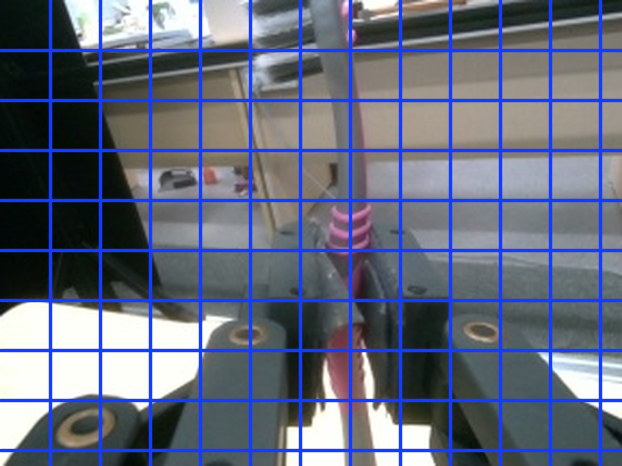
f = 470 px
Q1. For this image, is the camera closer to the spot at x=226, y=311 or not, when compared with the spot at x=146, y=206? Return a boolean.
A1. true

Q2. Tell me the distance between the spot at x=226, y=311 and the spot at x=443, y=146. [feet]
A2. roughly 2.7 ft

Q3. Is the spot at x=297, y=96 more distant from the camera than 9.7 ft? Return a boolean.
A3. false

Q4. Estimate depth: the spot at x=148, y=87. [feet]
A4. Close to 5.1 ft.

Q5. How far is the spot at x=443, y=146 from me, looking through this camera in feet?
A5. About 4.5 ft.

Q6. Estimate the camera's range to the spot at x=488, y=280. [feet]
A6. Roughly 4.6 ft from the viewpoint.

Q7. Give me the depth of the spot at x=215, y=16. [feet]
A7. About 4.7 ft.

